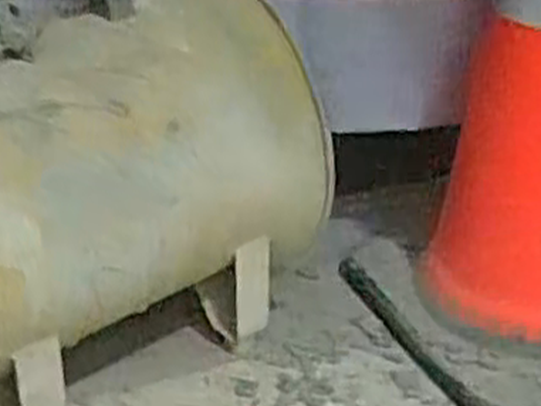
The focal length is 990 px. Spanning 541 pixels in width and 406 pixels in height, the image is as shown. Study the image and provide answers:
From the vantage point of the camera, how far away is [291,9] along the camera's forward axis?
1.008 m

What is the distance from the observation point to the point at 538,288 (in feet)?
3.801

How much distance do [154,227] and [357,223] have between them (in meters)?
0.400

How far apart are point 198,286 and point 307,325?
0.131 metres

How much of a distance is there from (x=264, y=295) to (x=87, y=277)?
0.235m

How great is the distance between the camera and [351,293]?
3.633 feet

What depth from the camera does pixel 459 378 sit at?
1.006m

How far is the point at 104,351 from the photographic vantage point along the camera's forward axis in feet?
3.349

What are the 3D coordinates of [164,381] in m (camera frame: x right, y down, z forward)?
(-0.111, 0.186, 1.038)

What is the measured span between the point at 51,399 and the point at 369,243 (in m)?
0.497

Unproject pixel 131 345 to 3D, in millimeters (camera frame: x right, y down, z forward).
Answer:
(-145, 149, 1035)

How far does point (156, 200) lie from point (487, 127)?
1.133 ft

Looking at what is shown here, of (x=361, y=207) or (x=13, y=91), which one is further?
(x=361, y=207)

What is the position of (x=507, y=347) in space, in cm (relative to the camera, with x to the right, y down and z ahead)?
(24.5, 14.9, 102.1)

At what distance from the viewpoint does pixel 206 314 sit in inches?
41.14

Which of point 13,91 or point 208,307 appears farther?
point 208,307

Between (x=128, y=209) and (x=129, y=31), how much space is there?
15.2 cm

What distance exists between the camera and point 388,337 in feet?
3.541

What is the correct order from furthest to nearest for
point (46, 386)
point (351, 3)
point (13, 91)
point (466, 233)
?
point (466, 233)
point (351, 3)
point (46, 386)
point (13, 91)

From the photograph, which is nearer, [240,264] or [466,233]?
[240,264]

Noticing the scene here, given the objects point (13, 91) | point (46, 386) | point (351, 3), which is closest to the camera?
point (13, 91)

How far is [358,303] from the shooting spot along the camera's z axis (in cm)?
110.1

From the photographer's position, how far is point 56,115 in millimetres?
771
